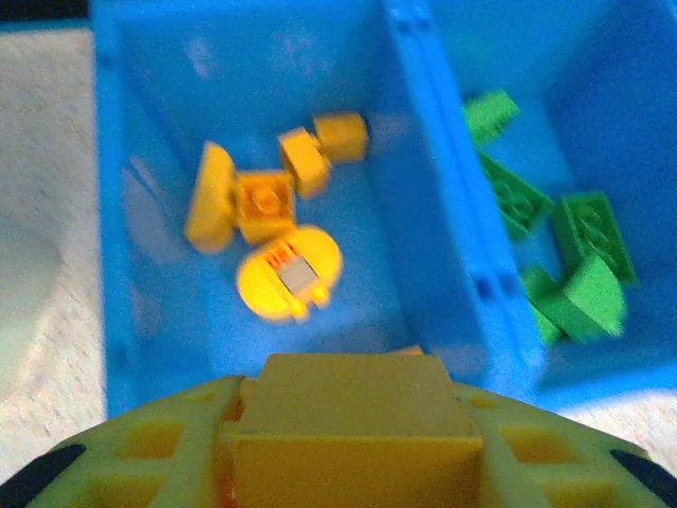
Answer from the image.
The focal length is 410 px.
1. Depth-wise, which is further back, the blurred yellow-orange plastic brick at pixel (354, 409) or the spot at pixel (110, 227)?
I think the spot at pixel (110, 227).
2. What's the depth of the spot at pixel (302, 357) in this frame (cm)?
I'd say 7.9 centimeters.
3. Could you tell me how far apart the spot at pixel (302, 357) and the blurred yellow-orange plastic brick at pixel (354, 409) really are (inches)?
Approximately 0.8 inches.
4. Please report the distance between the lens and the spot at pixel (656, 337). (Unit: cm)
Around 25.7 centimeters.
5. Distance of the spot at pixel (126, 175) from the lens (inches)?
Around 6.9 inches.
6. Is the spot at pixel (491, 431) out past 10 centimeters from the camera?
no
